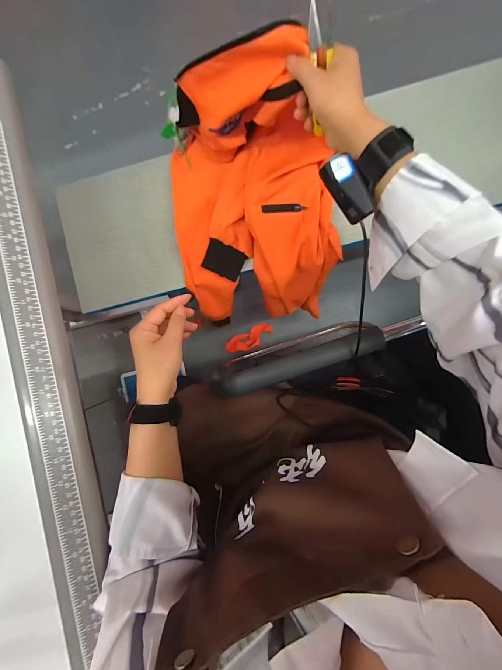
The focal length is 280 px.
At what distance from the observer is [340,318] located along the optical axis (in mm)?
994

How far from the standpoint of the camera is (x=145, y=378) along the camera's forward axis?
32.2 cm

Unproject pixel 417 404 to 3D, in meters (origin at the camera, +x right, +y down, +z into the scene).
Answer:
(0.289, 0.121, 0.481)

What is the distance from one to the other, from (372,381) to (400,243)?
0.326 metres

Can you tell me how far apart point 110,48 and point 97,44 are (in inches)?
1.81

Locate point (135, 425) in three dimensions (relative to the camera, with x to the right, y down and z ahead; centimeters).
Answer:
(-13.2, 10.3, 31.6)

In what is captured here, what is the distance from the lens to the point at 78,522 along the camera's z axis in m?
0.307

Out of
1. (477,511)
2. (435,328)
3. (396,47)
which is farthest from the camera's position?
(396,47)

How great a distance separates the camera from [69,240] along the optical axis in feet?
1.954

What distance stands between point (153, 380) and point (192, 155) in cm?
45.3

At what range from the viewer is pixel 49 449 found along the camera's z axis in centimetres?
30.4

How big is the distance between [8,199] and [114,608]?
1.434 feet

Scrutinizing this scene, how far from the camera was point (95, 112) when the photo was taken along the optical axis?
1119 mm

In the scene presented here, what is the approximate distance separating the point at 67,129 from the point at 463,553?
1.588 metres

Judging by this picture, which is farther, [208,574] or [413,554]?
[208,574]

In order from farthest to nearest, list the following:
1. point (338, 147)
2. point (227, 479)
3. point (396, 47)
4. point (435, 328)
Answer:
point (396, 47), point (227, 479), point (338, 147), point (435, 328)

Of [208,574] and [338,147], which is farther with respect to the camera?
[338,147]

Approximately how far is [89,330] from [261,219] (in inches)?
33.86

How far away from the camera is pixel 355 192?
29.9 cm

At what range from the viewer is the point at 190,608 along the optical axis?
24.6 cm

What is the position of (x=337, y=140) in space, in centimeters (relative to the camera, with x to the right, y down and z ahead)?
(10.1, -22.7, 32.4)

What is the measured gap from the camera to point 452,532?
17.5 centimetres

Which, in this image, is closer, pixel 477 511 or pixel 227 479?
pixel 477 511
